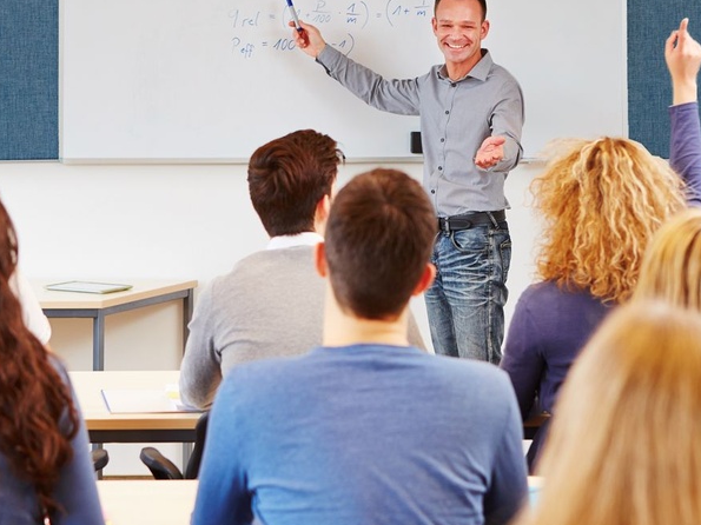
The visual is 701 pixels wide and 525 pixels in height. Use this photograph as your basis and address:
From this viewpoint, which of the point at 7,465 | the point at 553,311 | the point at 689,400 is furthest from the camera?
the point at 553,311

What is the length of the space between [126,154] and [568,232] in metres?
2.68

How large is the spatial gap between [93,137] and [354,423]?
11.3ft

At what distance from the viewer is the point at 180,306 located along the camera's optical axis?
4.82 m

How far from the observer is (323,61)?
4.58m

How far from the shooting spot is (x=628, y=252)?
2.37 m

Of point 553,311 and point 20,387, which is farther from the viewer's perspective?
point 553,311

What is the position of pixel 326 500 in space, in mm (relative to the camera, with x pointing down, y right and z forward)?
(305, -30, 1524)

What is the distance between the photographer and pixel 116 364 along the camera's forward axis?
4.82m

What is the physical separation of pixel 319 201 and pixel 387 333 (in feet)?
3.60

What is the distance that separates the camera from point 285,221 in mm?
2715

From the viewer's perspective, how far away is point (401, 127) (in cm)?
474

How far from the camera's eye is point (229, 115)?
4.73m

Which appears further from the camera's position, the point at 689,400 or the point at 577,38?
the point at 577,38

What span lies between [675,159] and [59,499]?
183 centimetres

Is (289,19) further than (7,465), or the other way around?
(289,19)

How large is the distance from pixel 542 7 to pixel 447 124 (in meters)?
0.67

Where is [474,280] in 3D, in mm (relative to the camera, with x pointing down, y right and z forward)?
(67, 455, 4350)

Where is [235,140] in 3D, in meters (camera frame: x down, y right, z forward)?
(-0.48, -0.46, 4.74)

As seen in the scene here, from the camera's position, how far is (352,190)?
173 centimetres

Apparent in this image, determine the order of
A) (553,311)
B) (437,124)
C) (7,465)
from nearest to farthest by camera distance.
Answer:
(7,465) < (553,311) < (437,124)

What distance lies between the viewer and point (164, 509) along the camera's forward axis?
82.7 inches

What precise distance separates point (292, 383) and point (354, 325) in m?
0.16
